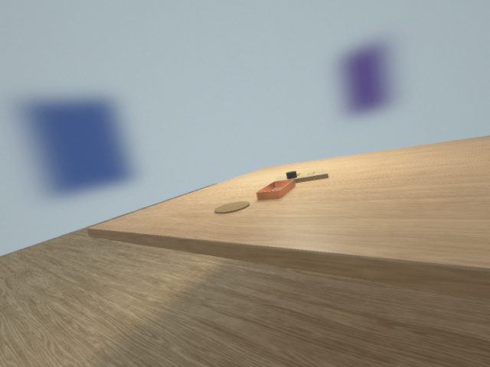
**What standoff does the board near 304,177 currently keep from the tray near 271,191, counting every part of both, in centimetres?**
2.7 centimeters

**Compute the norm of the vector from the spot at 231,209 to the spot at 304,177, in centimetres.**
31.2 centimeters

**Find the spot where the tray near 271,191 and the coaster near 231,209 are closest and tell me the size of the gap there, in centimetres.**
3.1 centimeters

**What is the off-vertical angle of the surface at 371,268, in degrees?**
0°

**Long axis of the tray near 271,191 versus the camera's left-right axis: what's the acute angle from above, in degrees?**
62°

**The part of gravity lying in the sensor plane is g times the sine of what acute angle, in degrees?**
82°

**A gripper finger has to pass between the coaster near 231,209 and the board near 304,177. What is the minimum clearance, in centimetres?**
19.2 centimeters

